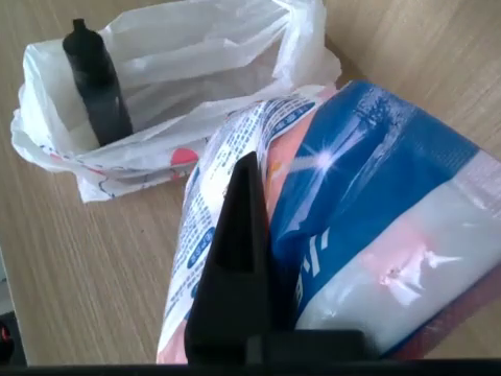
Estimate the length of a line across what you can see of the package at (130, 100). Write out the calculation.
True size ≈ 34.2 cm
Opposite edges: (13, 137), (323, 41)
Apparent size = √((323 - 13)² + (137 - 41)²) = 325 px
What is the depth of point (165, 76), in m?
0.421
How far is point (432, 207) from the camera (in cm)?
6.3
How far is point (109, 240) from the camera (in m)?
0.334
